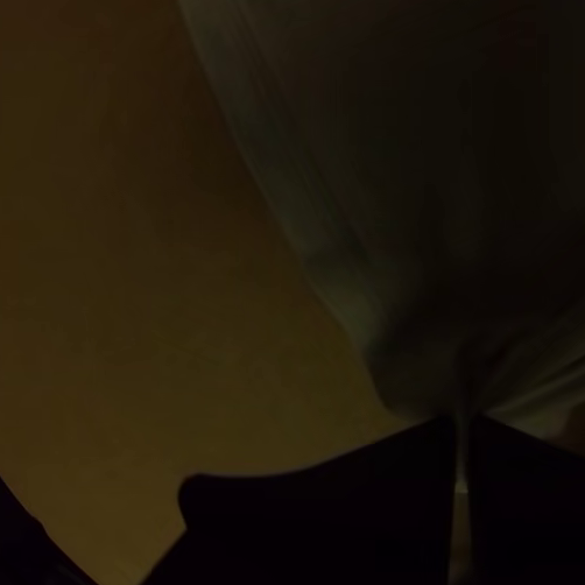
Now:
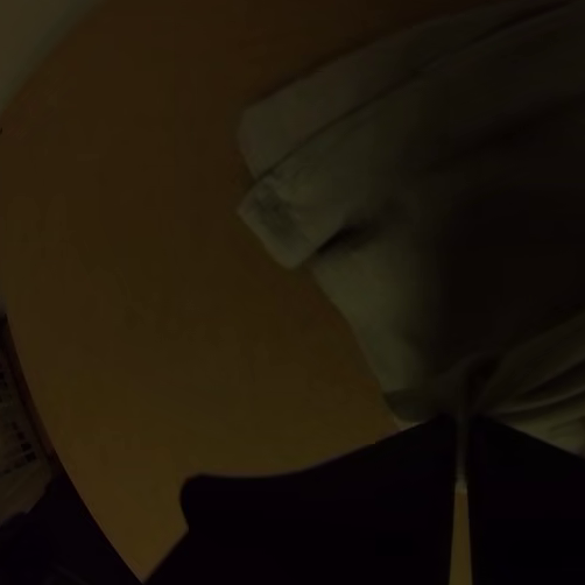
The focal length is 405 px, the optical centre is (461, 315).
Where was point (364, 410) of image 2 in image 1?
[187, 129]
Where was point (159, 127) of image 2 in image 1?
out of view
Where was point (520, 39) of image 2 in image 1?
out of view
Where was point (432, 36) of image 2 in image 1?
out of view
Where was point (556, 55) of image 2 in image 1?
out of view
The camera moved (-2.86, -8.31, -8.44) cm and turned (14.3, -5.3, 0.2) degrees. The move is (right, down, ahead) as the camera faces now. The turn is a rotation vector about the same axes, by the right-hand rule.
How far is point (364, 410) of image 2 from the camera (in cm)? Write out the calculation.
Match in image 1: (187, 129)
Lens distortion: too large to triangulate
Depth ≈ 20.3 cm
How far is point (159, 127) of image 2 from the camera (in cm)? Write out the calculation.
Match in image 1: out of view, so can't triangulate
Depth ≈ 18.2 cm
